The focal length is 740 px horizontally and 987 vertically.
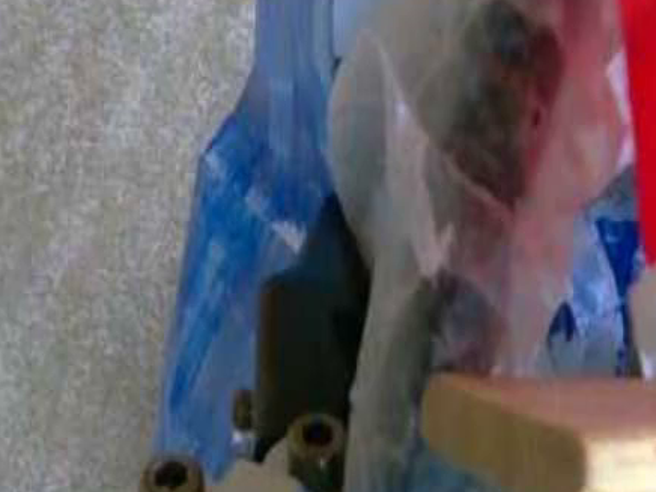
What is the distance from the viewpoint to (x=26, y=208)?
0.42 metres

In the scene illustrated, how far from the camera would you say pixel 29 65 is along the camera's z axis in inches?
17.03

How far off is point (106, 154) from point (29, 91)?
0.181ft

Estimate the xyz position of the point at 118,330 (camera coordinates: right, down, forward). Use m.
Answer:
(-0.120, 0.036, 0.412)

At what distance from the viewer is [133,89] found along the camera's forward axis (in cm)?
43.8

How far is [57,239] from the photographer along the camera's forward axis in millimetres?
416

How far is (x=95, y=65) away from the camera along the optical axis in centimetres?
43.8

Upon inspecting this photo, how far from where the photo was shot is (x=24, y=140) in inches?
16.70

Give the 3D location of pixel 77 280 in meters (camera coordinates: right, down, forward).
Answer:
(-0.145, 0.015, 0.414)

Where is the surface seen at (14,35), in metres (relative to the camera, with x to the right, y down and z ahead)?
(-0.191, -0.096, 0.435)

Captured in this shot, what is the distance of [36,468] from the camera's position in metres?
0.39

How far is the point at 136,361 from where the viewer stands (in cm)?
41.0

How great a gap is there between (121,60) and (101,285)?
0.10 meters

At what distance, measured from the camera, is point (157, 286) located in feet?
1.38
